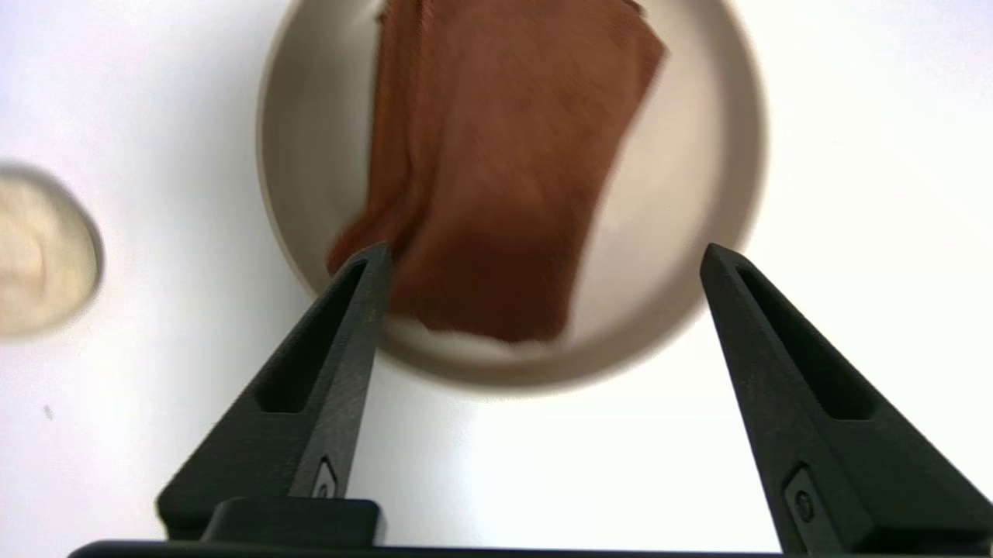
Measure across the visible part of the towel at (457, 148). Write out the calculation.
True span ≈ 10.4 cm
Endpoints: (372, 130), (604, 181)
Apparent span = √((604 − 372)² + (181 − 130)²) = 238 px
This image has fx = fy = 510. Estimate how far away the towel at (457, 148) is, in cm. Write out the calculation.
Distance from the camera = focal length × true span ÷ apparent span = 510 × 10.4 ÷ 238 = 22.3 cm
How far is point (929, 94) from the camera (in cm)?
25.3
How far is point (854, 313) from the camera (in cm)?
25.3
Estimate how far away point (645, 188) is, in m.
0.242
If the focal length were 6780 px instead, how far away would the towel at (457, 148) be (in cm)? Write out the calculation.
Distance from the camera = focal length × true span ÷ apparent span = 6780 × 10.4 ÷ 238 = 296.3 cm
